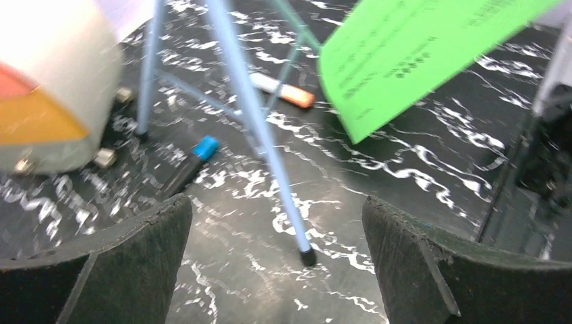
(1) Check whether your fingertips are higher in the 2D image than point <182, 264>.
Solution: yes
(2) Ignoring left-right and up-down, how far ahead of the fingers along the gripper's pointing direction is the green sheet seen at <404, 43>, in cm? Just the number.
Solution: 18.8
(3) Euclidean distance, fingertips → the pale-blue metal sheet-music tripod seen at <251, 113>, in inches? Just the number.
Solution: 4.8
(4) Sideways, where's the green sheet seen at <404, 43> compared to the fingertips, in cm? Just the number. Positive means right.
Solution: 12.2
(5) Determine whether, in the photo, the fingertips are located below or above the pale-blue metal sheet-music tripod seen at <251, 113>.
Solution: below
